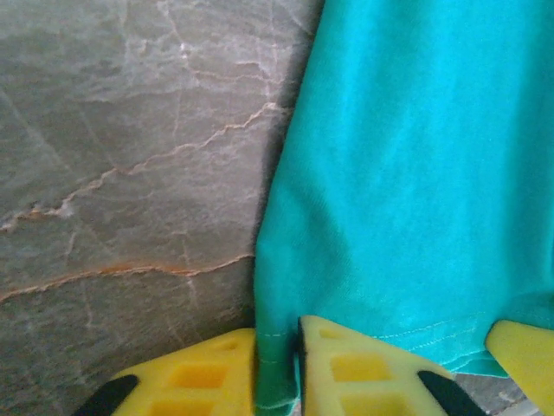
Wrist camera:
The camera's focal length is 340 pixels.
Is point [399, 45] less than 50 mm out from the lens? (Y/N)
N.
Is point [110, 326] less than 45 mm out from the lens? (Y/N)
N.
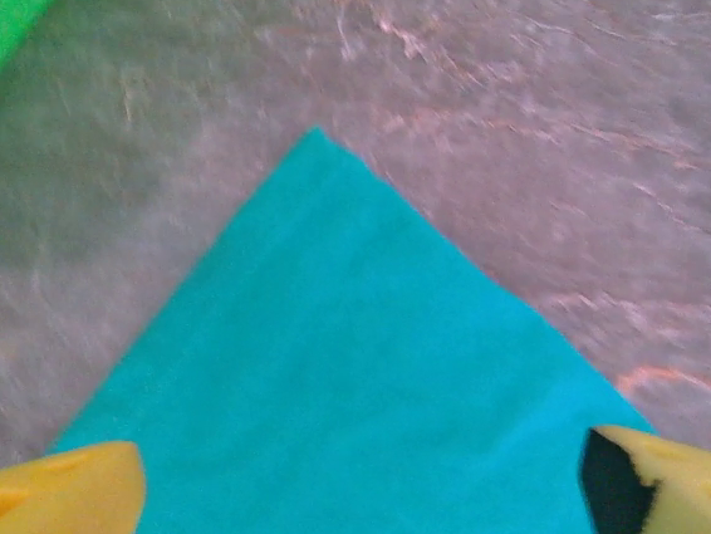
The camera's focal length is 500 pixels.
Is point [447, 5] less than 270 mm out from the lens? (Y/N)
Y.
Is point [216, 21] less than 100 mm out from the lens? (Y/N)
N.
